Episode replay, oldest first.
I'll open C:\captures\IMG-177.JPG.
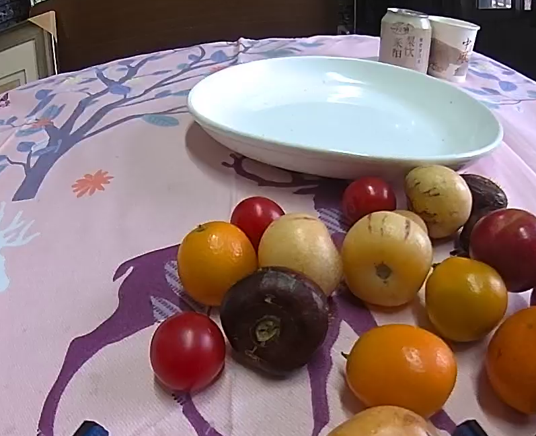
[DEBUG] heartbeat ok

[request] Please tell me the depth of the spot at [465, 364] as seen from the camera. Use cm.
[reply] 15.7
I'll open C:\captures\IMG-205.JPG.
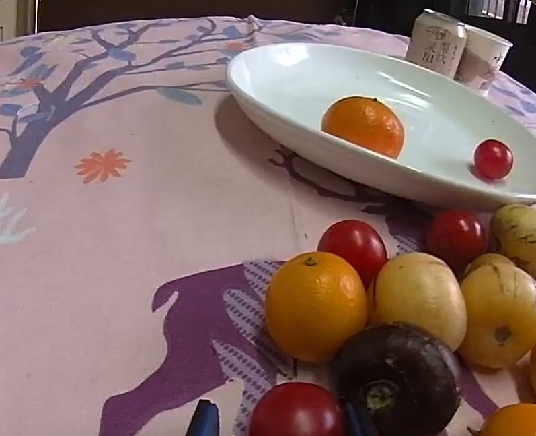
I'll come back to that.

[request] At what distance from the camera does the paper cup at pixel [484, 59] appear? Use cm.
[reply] 44.7
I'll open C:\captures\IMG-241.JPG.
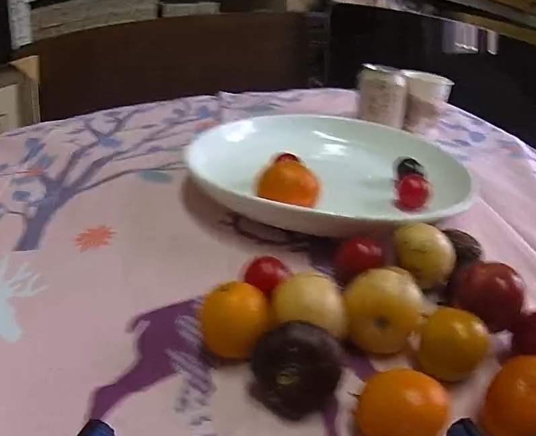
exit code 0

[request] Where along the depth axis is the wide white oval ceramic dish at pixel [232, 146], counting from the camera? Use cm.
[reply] 41.7
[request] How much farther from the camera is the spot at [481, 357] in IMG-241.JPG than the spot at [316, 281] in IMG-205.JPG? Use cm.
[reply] 4.4
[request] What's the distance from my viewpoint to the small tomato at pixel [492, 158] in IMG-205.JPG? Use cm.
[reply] 25.8
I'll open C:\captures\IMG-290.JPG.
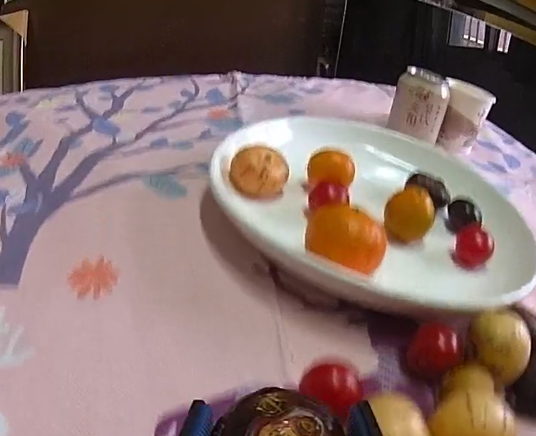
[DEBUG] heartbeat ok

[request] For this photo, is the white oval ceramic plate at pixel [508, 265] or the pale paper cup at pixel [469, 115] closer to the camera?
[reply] white oval ceramic plate
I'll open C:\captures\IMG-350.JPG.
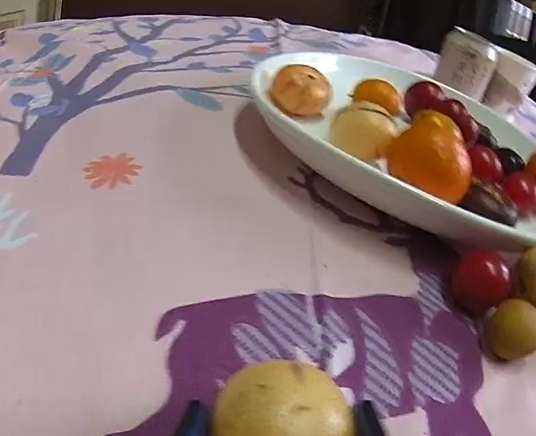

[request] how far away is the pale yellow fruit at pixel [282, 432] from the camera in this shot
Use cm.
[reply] 9.3
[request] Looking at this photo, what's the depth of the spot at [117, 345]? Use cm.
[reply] 13.6
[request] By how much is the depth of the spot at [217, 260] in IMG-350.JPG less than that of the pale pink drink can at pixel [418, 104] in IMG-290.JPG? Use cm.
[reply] 27.9
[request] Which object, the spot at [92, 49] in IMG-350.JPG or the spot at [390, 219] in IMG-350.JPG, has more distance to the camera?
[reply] spot at [92, 49] in IMG-350.JPG
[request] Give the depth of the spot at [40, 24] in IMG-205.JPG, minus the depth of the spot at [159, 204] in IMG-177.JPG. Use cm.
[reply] 67.3
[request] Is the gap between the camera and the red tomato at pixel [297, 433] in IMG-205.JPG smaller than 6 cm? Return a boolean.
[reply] false
